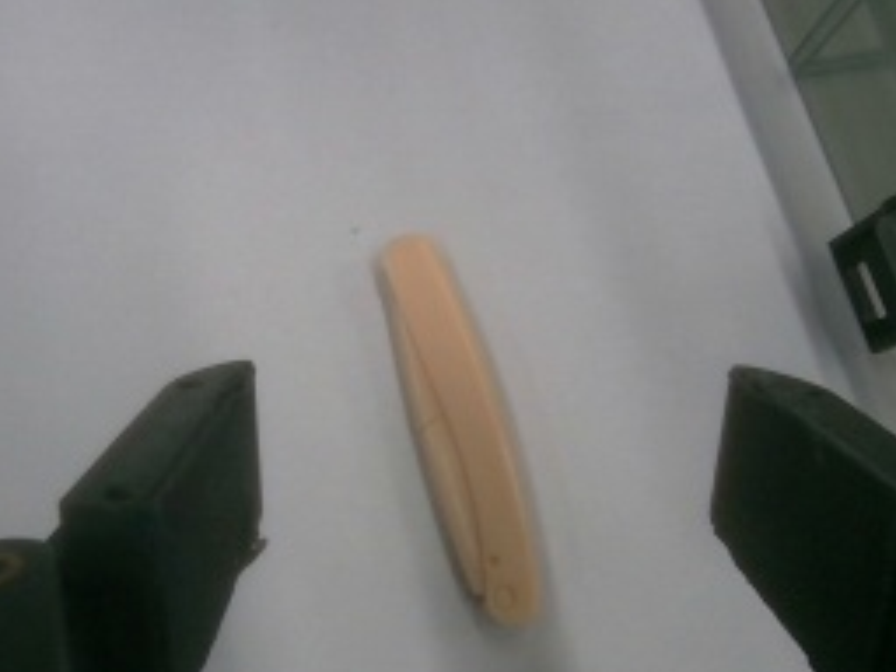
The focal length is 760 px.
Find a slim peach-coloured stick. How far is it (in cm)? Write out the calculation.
Pixel: (460, 421)
Edge pixels: (415, 236), (511, 623)
Size in pixels = sqrt((511 - 415)^2 + (623 - 236)^2) = 399 px
Physical size: about 8.1 cm
Depth = focal length * physical size / size in pixels = 760 * 8.1 / 399 = 15.4 cm
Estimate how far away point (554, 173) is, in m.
0.18
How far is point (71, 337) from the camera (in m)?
0.16
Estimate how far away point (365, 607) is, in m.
0.15
